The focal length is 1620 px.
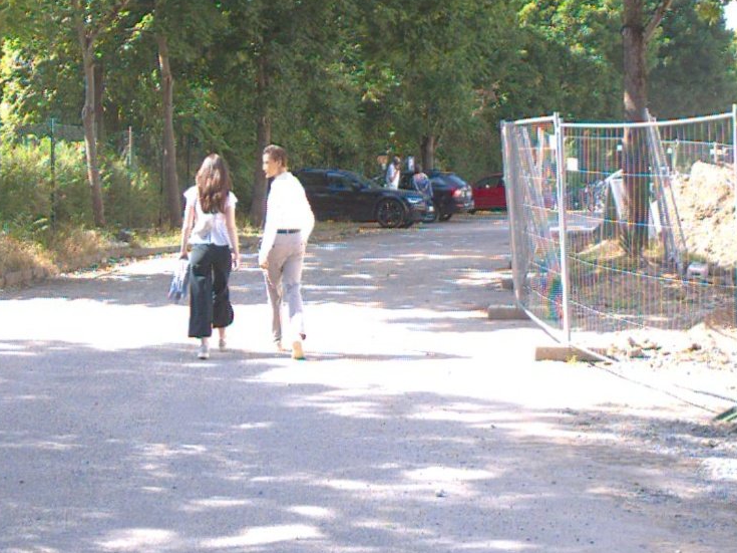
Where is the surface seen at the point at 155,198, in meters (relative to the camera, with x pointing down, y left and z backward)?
(-1.57, 4.52, -34.16)

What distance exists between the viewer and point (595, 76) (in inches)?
2747

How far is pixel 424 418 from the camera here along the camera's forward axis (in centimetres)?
1059

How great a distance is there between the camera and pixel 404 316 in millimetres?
17497

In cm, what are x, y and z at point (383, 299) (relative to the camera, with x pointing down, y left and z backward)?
(26, -18, -1943)

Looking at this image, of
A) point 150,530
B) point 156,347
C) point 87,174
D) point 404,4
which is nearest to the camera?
point 150,530

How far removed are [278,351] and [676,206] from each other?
10461 millimetres

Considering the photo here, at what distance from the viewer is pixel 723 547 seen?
721 cm

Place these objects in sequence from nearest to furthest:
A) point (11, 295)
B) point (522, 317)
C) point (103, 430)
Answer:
1. point (103, 430)
2. point (522, 317)
3. point (11, 295)

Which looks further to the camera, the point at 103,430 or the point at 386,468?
the point at 103,430

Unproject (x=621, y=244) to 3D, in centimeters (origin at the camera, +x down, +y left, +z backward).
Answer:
(-42, -341, -2218)

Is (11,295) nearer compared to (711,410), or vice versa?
(711,410)

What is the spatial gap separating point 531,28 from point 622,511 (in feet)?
204

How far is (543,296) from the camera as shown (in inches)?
767

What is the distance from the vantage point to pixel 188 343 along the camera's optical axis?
1485 centimetres

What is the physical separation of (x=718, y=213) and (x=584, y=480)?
58.8ft

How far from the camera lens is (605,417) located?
10787mm

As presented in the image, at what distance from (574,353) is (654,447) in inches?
163

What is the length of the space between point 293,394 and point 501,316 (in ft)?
20.0

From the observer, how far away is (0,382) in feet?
39.2

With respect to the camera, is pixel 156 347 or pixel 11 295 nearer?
pixel 156 347

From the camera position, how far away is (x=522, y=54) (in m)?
67.9

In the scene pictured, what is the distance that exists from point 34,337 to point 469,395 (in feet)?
16.8
